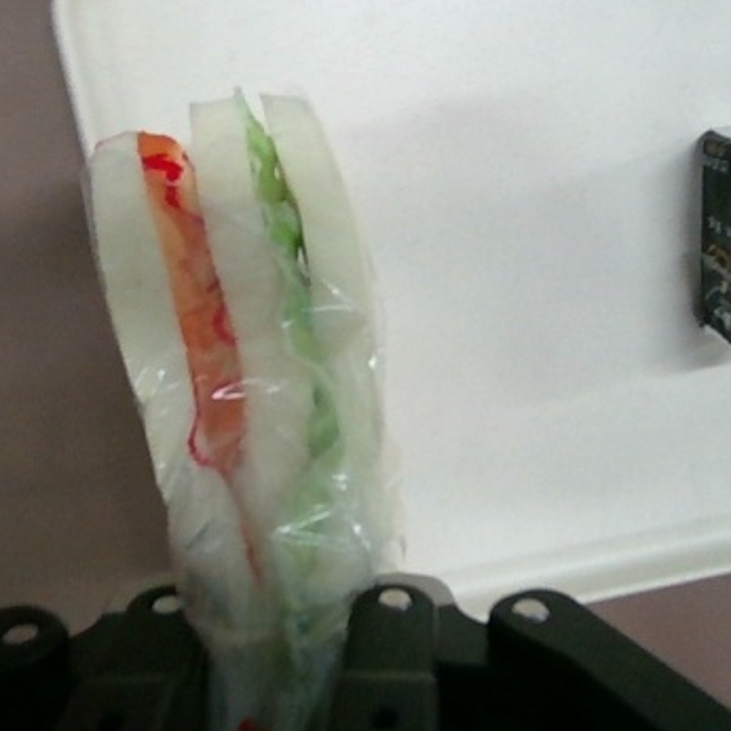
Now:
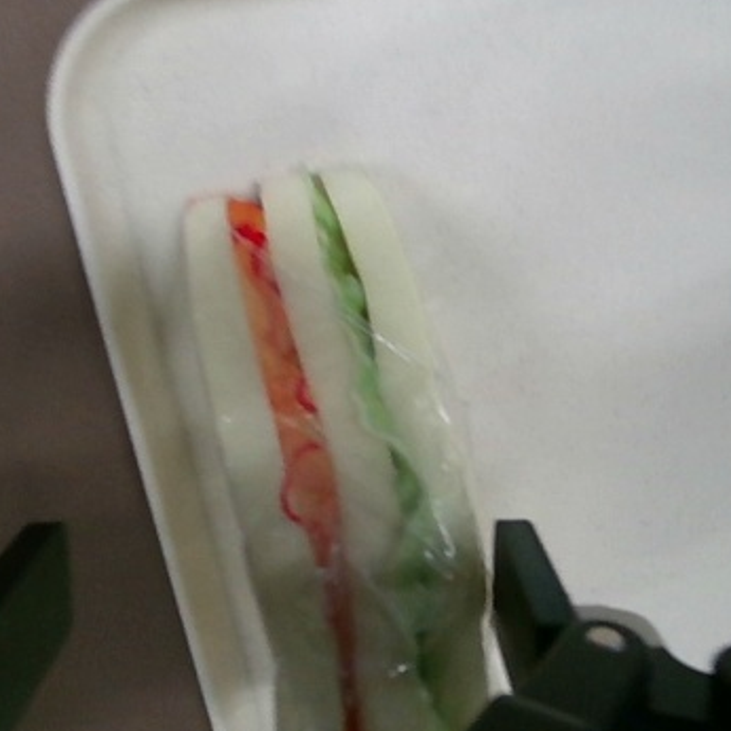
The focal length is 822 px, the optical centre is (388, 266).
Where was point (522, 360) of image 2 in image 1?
[440, 231]
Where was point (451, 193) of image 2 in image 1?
[384, 88]
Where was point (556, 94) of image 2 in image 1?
[474, 9]
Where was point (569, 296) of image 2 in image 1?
[480, 180]
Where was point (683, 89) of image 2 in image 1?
[579, 10]
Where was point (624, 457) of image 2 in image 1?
[523, 317]
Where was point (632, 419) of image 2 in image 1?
[530, 285]
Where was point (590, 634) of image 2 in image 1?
on the gripper
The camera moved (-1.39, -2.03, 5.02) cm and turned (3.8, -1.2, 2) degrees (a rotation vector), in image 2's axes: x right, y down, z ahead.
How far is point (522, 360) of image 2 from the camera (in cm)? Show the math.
Match in image 1: (440, 231)
Lens distortion: small
Without the rotation = (440, 231) rotated by (-3.8, 1.2, -2) degrees = (457, 283)
Shift in y = 283 - 360 = -77 px
Pixels from centre = 283 - 266 = 17 px
Depth = (focal length * move down - pixels from centre * move ahead) / shift = (822 * (-2.03) - 17 * 5.02) / (-77) = (-1668.66 - 85.34) / (-77) = -1754 / (-77) = 22.8 cm
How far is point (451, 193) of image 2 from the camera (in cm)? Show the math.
Match in image 1: (384, 88)
Lens distortion: small
Without the rotation = (384, 88) rotated by (-3.8, 1.2, -2) degrees = (396, 144)
Shift in x = 396 - 451 = -55 px
Pixels from centre = 396 - 388 = 8 px
Depth = (focal length * move right - pixels from centre * move ahead) / shift = (822 * (-1.39) - 8 * 5.02) / (-55) = (-1142.58 - 40.16) / (-55) = -1182.74 / (-55) = 21.5 cm
